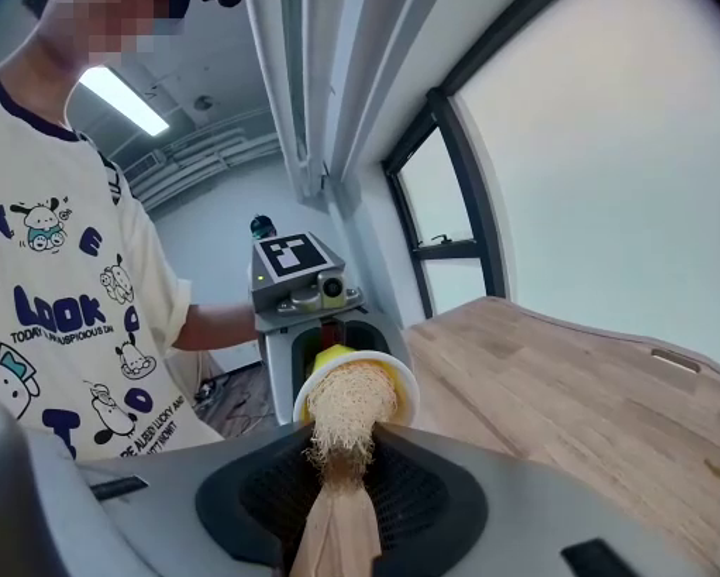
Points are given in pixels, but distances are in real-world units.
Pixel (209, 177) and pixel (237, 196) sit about 46 centimetres from each other.
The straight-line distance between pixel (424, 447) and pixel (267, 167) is 301 centimetres.
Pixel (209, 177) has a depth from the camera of 215 centimetres.
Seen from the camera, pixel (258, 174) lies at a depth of 234 centimetres.
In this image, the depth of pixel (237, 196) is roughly 231 centimetres.
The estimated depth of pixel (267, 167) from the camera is 235 centimetres.
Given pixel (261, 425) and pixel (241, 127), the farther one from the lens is pixel (241, 127).
